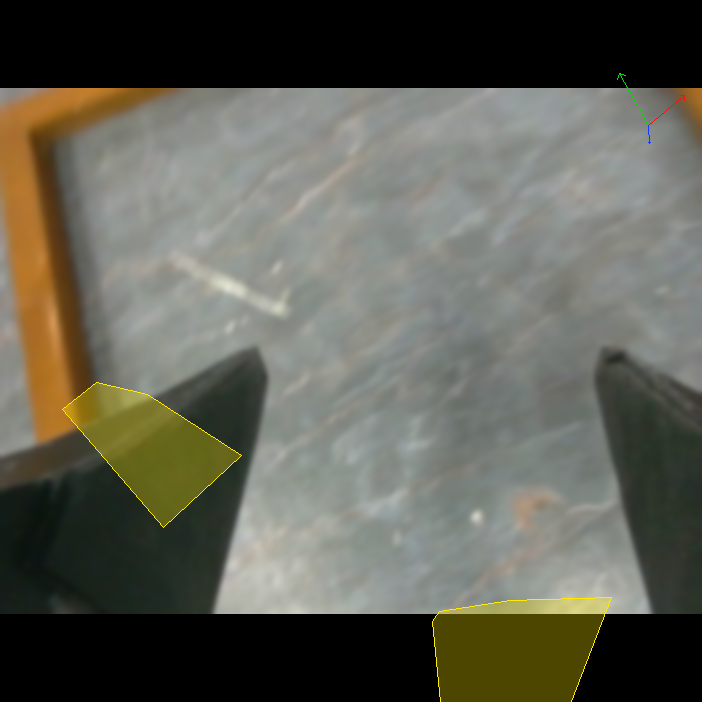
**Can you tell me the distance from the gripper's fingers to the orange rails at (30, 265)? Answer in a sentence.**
From the fingertips, the distance to the orange rails at (30, 265) comes to 9.0 in.

